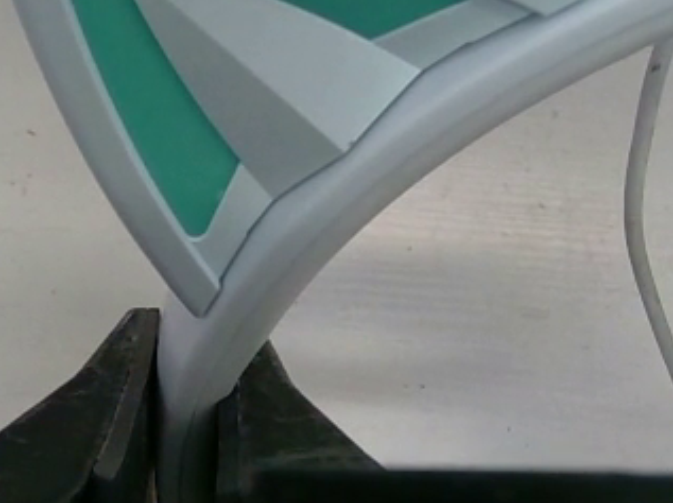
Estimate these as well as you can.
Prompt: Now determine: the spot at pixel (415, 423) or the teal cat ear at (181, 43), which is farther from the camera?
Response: The spot at pixel (415, 423)

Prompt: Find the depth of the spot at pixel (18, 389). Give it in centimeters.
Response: 32.8 cm

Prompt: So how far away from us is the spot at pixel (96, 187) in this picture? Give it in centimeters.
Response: 33.7 cm

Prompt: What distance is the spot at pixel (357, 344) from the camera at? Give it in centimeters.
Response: 34.4 cm

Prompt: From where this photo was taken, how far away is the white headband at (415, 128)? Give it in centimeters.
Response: 7.9 cm

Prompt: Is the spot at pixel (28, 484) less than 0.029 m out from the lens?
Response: Nope

